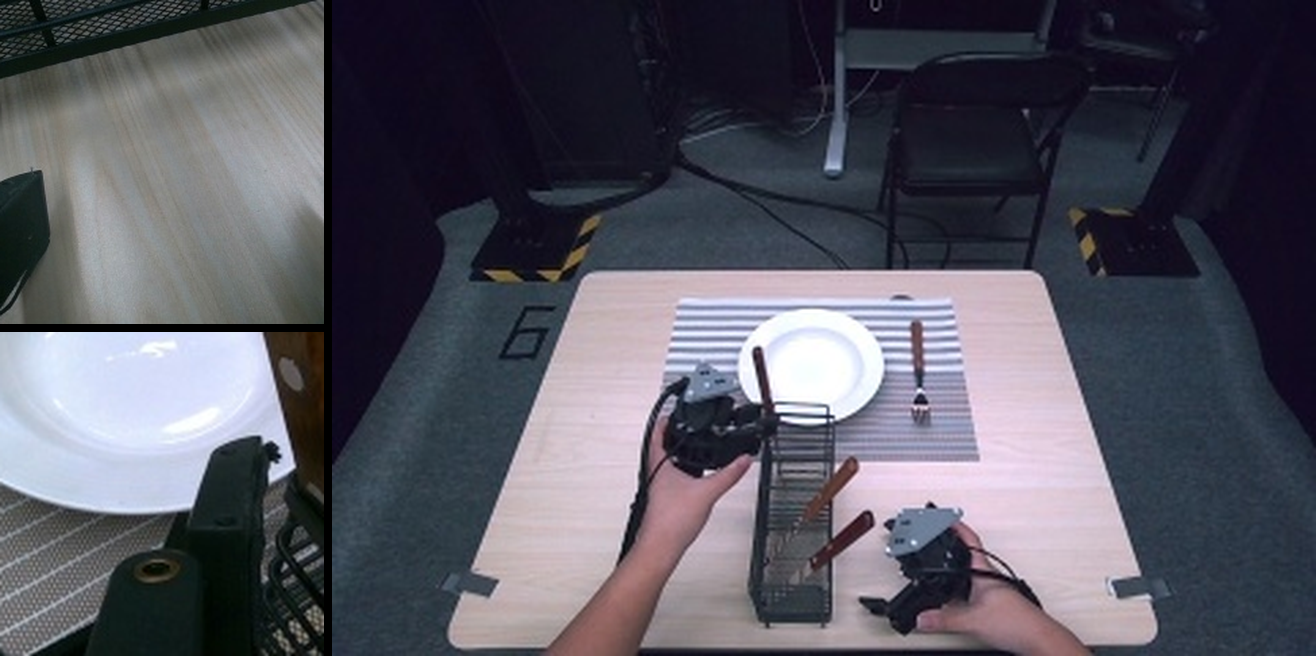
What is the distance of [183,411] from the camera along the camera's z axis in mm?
274

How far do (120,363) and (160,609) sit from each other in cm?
24.2

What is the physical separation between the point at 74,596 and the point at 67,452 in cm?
6.0

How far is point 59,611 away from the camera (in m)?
0.234

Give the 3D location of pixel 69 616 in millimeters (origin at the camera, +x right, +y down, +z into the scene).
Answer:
(-35, 48, 232)

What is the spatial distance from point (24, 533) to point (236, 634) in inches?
7.36

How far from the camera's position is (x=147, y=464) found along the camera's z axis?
0.240m

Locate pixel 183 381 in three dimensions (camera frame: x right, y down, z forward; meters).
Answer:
(0.011, -0.058, 0.284)

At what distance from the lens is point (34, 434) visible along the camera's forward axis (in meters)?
0.250

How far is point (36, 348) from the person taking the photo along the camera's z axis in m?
0.294

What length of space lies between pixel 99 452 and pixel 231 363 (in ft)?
0.287

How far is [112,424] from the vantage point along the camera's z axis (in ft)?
0.893

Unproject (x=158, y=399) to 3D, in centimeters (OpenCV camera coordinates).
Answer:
(-0.1, -4.8, 27.9)

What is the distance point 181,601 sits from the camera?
65mm

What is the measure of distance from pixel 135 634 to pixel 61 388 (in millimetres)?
236

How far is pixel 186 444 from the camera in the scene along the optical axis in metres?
0.263

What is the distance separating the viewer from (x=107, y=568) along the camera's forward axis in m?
0.241
